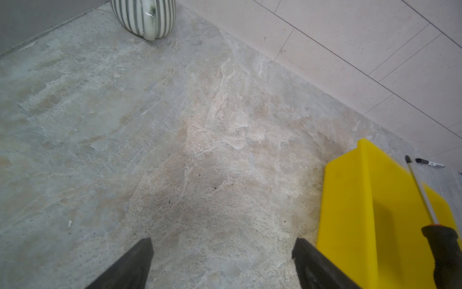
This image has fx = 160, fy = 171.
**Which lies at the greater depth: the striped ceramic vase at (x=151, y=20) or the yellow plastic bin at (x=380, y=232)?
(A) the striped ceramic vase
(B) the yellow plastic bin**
B

